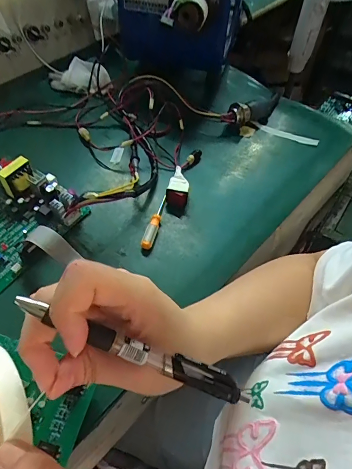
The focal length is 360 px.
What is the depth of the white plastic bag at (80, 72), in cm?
67.3
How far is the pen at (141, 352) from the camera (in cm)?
19.9
